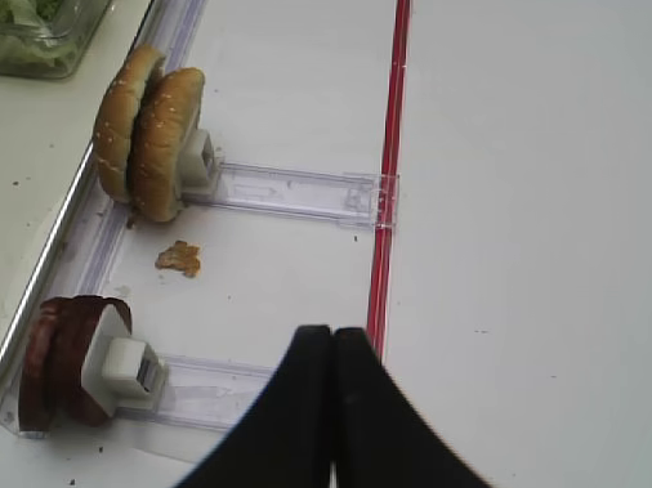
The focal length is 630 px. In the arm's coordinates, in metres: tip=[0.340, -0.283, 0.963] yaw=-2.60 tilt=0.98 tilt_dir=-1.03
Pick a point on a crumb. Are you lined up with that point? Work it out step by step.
Crumb: at (178, 258)
Spot straight below the gripper: (328, 483)
Offset right in the image ≈ -0.072 m
Offset up in the image ≈ 0.099 m
Image right, in the arm's axes = (cos(yaw), sin(yaw)) = (cos(-2.60), sin(-2.60)) = (-0.857, -0.516)
Image up, in the arm's axes = (-sin(yaw), cos(yaw)) = (0.516, -0.857)
Move = offset right × image right + offset up × image up = -0.072 × (-0.857, -0.516) + 0.099 × (0.516, -0.857) = (0.113, -0.048) m
New position = tip + move = (0.340, -0.283) + (0.113, -0.048) = (0.453, -0.331) m
Distance to move = √(0.113² + (-0.048)²) = 0.123 m
Lined up (within 0.02 m)? 0.123 ≥ 0.02, so no
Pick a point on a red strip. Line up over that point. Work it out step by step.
Red strip: at (388, 157)
Spot straight below the gripper: (328, 483)
Offset right in the image ≈ 0.032 m
Offset up in the image ≈ 0.163 m
Image right, in the arm's axes = (cos(yaw), sin(yaw)) = (cos(-2.60), sin(-2.60)) = (-0.857, -0.516)
Image up, in the arm's axes = (-sin(yaw), cos(yaw)) = (0.516, -0.857)
Move = offset right × image right + offset up × image up = 0.032 × (-0.857, -0.516) + 0.163 × (0.516, -0.857) = (0.057, -0.156) m
New position = tip + move = (0.340, -0.283) + (0.057, -0.156) = (0.397, -0.439) m
Distance to move = √(0.057² + (-0.156)²) = 0.166 m
Lined up to begin with (within 0.02 m)? 0.166 ≥ 0.02, so no
